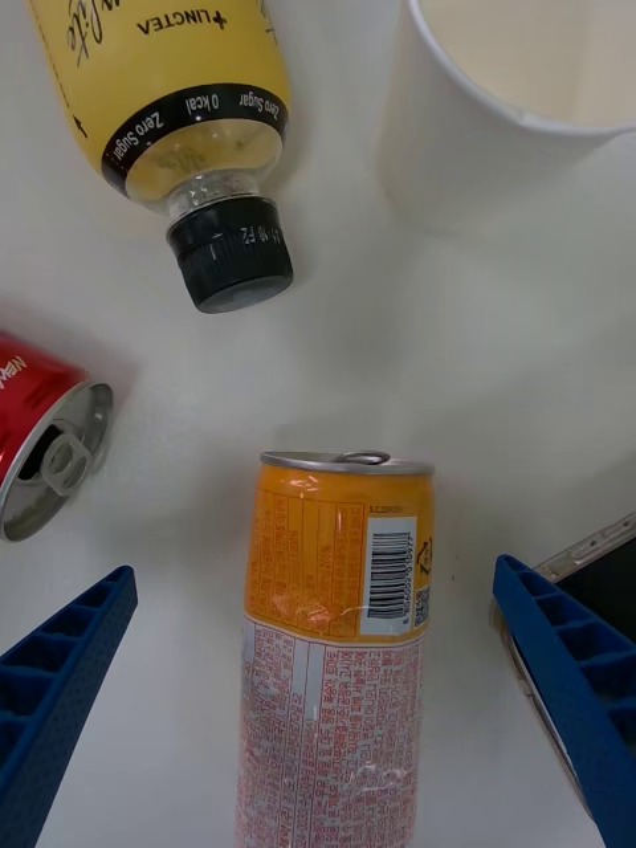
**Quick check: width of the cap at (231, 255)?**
My estimate is 3.0 cm.

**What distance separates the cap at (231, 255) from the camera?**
About 13.6 cm.

